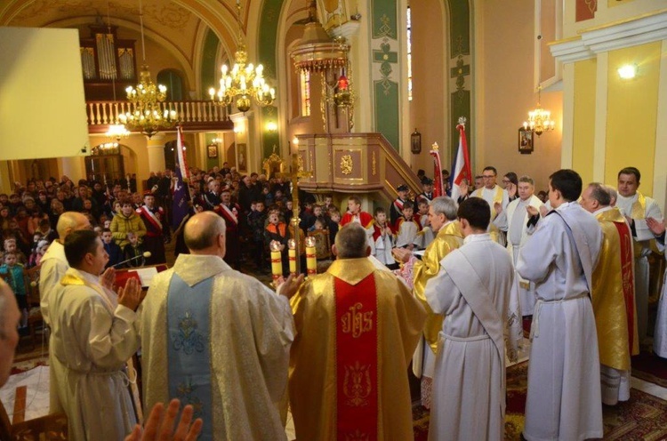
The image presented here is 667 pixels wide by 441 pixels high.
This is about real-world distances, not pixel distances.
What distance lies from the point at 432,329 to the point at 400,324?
112cm

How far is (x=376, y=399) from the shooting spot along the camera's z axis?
3.39 meters

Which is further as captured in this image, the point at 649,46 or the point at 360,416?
the point at 649,46

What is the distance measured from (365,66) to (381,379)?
9.71 metres

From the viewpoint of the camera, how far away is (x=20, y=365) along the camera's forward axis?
6.16 metres

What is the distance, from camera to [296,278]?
10.6 ft

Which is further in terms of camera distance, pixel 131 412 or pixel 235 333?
pixel 131 412

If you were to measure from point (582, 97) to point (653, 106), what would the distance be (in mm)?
1244

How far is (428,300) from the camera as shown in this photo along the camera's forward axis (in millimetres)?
3486

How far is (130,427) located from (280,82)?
16.4 m

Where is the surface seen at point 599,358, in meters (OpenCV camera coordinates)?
(2.27, 1.18, 4.53)

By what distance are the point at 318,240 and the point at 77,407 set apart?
22.1 feet

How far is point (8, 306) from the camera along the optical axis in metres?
1.36

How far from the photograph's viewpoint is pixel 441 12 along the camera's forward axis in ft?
53.1

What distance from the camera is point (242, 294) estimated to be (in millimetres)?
2789

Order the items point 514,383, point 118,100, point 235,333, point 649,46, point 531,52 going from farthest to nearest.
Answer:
point 118,100 > point 531,52 > point 649,46 > point 514,383 > point 235,333

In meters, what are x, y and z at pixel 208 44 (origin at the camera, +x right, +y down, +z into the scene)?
(-5.45, -7.67, 23.25)

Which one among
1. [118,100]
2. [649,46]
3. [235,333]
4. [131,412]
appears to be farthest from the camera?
[118,100]

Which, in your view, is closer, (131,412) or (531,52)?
(131,412)

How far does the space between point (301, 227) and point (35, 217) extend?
198 inches

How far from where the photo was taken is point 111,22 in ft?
77.0

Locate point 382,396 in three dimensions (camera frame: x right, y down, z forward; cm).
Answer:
(32, 113, 343)

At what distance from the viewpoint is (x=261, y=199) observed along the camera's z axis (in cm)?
1302
